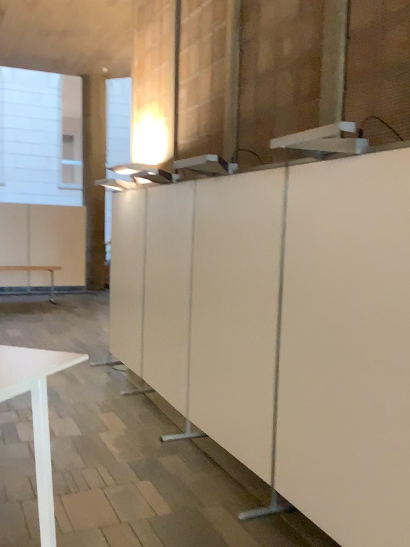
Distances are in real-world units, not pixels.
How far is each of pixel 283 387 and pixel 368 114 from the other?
1483mm

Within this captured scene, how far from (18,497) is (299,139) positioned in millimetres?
2532

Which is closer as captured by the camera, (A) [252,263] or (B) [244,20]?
(A) [252,263]

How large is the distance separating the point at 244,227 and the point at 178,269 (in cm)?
103

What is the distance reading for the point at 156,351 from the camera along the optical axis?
492cm

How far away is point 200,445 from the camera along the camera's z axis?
4.27 m

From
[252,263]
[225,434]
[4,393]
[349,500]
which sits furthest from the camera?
[225,434]

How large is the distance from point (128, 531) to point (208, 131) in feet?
9.69

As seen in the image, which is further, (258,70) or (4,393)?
(258,70)

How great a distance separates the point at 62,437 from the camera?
168 inches

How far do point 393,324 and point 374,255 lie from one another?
12.2 inches

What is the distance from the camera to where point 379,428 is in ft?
8.03

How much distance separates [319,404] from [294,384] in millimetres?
232

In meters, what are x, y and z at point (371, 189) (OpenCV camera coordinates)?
(0.71, -0.36, 2.51)

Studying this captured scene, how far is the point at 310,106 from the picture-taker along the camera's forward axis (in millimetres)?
3363

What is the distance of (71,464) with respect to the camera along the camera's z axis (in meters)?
3.84

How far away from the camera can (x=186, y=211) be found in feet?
14.3

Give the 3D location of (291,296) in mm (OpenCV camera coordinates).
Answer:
(459, 123, 3093)

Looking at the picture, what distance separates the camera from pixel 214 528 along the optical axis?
3076mm

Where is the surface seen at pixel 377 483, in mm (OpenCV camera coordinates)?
(727, 890, 2457)

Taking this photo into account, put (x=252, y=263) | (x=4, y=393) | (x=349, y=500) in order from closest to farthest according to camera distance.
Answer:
(x=4, y=393), (x=349, y=500), (x=252, y=263)

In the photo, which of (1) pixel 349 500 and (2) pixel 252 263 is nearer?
(1) pixel 349 500

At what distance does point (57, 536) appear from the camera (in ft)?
9.70
